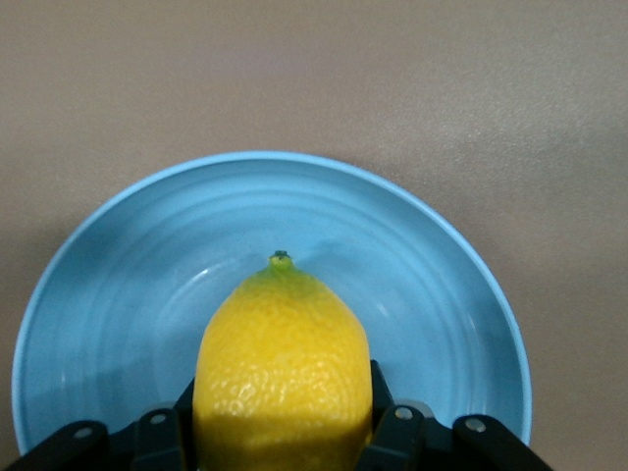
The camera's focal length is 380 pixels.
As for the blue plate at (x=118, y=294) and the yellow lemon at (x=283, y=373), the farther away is the blue plate.
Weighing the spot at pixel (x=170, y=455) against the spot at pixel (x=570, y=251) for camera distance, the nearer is the spot at pixel (x=170, y=455).
